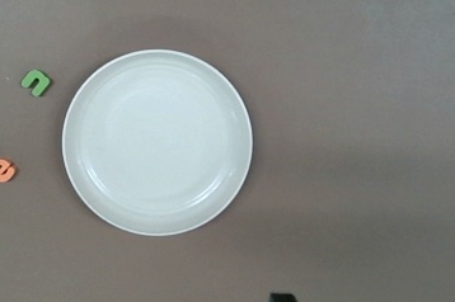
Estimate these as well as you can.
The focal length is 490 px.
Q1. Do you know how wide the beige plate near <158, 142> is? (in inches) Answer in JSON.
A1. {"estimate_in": 7.9}

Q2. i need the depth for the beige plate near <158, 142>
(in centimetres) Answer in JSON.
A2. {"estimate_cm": 53.2}

